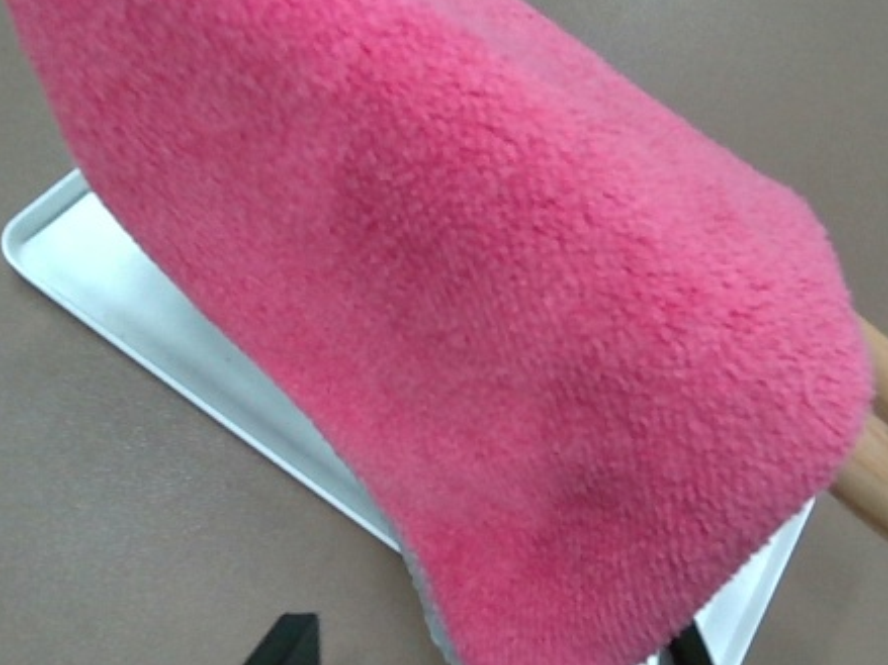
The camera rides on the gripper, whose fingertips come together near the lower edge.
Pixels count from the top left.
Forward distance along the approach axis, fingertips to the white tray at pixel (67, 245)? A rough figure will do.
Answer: 6 cm
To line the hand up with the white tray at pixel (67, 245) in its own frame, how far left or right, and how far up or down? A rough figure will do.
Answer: Left 12 cm; up 9 cm
